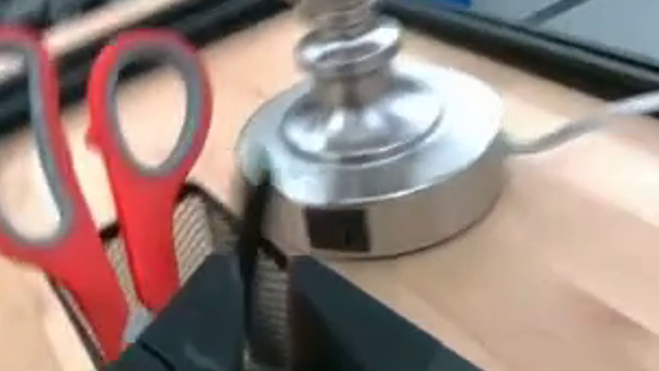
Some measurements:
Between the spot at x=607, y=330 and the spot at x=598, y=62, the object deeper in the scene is the spot at x=598, y=62.
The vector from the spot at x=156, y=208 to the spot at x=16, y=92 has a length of 37.0 cm.
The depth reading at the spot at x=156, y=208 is 18.6 cm.
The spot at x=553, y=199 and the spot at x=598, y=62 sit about 9.0 cm from each other.
